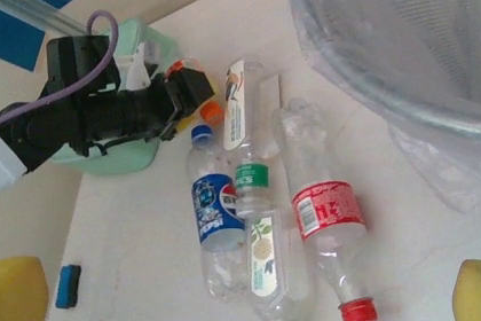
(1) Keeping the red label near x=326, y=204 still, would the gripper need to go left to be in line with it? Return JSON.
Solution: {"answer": false}
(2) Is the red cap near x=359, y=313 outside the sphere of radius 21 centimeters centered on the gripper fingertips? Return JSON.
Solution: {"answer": true}
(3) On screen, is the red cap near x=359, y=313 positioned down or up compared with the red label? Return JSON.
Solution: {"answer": "down"}
